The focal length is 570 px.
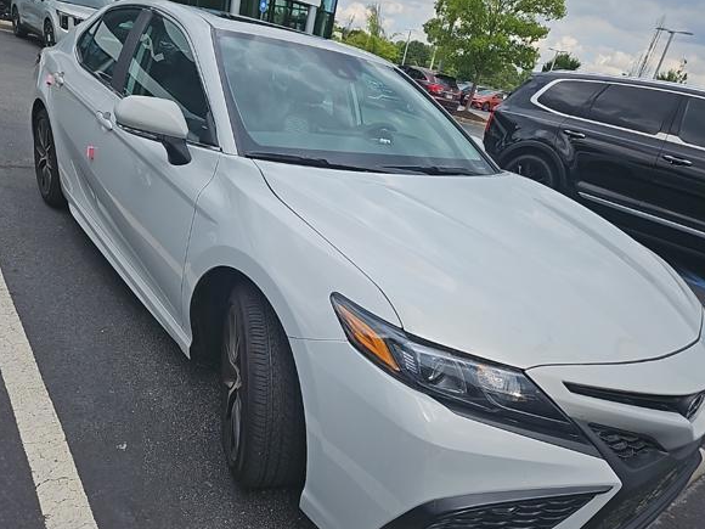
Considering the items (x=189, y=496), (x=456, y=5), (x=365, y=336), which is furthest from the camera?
(x=456, y=5)

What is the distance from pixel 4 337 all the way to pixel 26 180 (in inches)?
91.7

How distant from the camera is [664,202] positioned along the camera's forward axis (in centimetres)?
530

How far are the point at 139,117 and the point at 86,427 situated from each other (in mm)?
1202

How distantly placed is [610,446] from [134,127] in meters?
1.99

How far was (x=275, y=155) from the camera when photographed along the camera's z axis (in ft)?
7.05

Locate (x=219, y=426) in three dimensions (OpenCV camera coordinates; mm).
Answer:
(-541, 656, 2293)

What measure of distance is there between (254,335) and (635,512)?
1.22 m

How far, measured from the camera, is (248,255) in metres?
1.80

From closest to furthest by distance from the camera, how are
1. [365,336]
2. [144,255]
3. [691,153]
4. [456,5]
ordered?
[365,336], [144,255], [691,153], [456,5]

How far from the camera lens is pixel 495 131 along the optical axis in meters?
6.54

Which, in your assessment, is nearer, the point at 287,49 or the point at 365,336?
the point at 365,336

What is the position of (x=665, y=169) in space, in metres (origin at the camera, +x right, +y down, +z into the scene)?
(2.89, -0.87, 5.27)

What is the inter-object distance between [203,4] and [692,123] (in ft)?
69.0

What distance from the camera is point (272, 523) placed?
189cm

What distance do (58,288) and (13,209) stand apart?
4.03 feet

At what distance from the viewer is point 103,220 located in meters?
2.95

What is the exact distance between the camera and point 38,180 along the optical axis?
414cm

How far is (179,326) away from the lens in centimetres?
229

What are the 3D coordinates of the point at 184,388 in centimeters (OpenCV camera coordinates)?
(-74, 54, 247)

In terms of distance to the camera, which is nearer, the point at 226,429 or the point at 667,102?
the point at 226,429

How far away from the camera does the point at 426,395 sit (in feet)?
4.55
